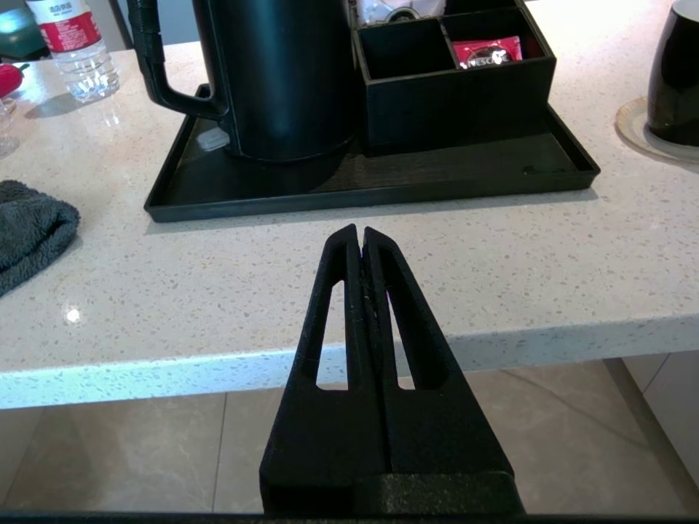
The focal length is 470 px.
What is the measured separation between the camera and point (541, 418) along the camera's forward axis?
1.169 m

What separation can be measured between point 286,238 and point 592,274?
0.689ft

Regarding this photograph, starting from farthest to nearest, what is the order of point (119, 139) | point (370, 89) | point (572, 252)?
point (119, 139), point (370, 89), point (572, 252)

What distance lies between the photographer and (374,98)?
1.362 feet

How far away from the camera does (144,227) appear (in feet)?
1.249

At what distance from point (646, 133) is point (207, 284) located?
396mm

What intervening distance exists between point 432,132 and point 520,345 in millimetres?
231

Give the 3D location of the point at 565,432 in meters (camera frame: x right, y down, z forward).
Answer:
(0.509, 0.405, 1.142)

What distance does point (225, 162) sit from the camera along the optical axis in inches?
17.46

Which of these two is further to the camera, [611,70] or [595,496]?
[595,496]

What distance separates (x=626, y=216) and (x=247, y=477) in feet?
3.450

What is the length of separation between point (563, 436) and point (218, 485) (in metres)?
0.829

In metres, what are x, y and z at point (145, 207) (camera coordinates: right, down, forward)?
(-0.163, -0.043, 0.369)

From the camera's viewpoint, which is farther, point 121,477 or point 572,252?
point 121,477

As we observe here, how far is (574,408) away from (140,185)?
44.88 inches

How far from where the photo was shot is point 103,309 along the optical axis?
317 mm

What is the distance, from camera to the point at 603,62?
543 mm

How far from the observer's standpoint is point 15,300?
330 millimetres

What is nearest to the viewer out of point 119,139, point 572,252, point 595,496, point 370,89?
point 572,252

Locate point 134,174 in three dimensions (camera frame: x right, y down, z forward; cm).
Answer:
(-20.8, -8.5, 44.5)

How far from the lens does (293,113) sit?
1.335ft

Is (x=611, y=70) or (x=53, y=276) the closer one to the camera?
(x=53, y=276)

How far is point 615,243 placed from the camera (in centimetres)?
33.4
